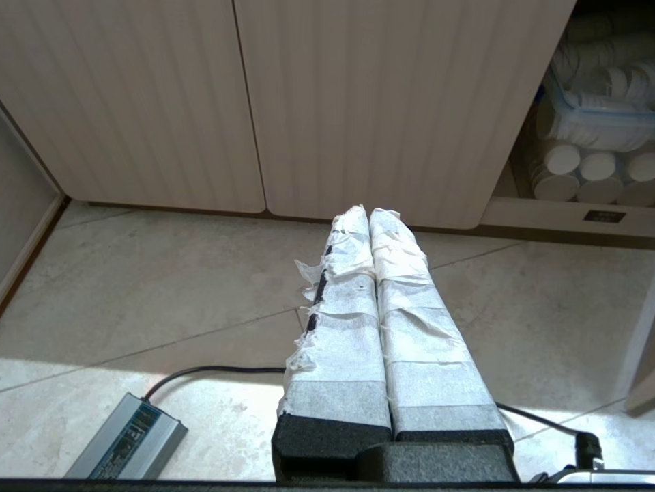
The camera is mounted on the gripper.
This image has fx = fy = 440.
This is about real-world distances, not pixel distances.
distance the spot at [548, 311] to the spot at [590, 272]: 14.3 cm.
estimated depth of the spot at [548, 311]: 84.9 cm.
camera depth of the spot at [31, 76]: 69.9 cm.
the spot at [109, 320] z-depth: 82.9 cm.
